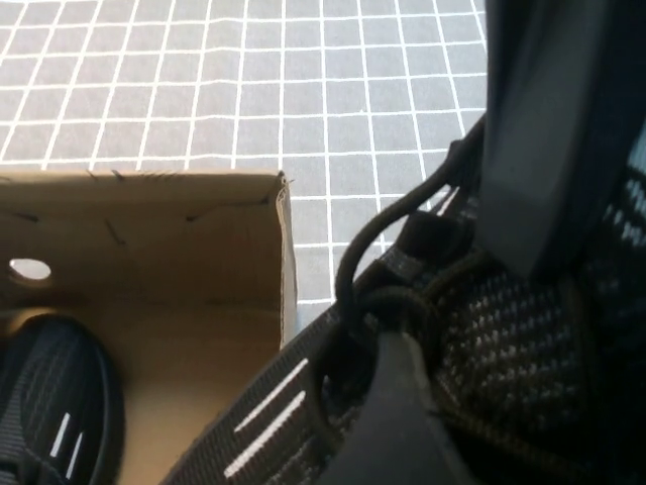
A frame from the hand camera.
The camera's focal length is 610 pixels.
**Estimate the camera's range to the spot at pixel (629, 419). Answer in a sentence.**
The estimated depth of the spot at pixel (629, 419) from the camera is 3.5 in.

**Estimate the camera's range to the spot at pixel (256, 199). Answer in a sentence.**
The estimated depth of the spot at pixel (256, 199) from the camera is 12.8 in.

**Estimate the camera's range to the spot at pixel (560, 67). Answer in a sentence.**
The estimated depth of the spot at pixel (560, 67) from the camera is 3.7 in.

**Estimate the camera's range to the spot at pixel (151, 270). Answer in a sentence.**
The estimated depth of the spot at pixel (151, 270) from the camera is 15.2 in.

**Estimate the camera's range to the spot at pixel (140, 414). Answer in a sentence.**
The estimated depth of the spot at pixel (140, 414) from the camera is 14.5 in.

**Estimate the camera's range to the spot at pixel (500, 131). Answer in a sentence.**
The estimated depth of the spot at pixel (500, 131) from the camera is 4.3 in.

